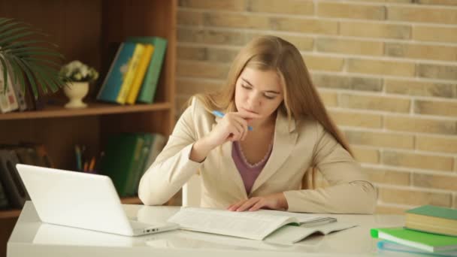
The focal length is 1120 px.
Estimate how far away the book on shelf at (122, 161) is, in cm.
528.1
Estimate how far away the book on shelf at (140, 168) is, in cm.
525.3
